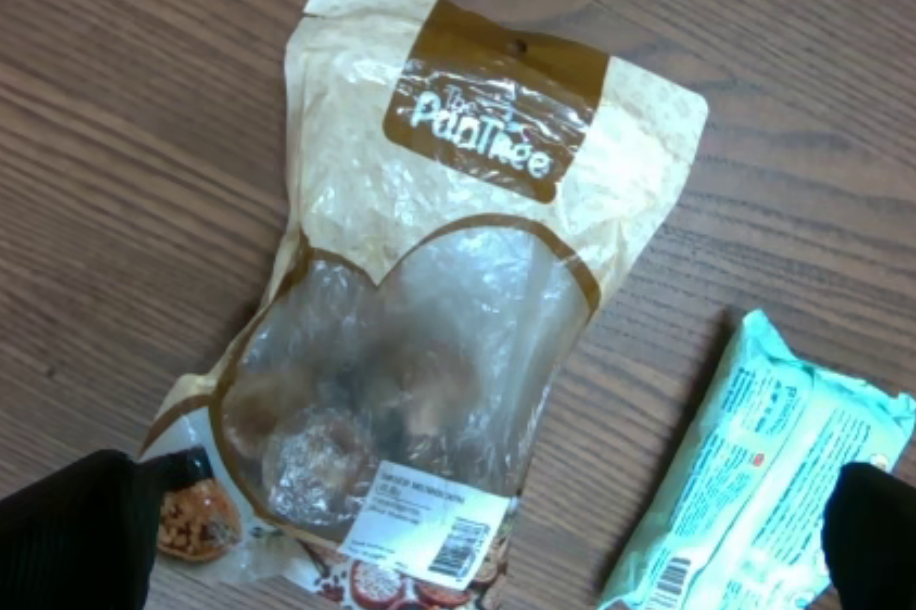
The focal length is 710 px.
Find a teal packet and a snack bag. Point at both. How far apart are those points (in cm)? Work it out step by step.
Teal packet: at (721, 572), depth ≈ 26.3 cm
Snack bag: at (493, 146), depth ≈ 25.3 cm
Gap in the image plane ≈ 17.9 cm
Depth gap = 26.3 - 25.3 = 1.0 cm
Straight-line distance = √(gap in the image plane² + depth gap²) = √(17.9² + 1.0²) = 17.9 cm
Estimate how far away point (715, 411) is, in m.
0.260
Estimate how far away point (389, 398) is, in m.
0.234
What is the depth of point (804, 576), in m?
0.261
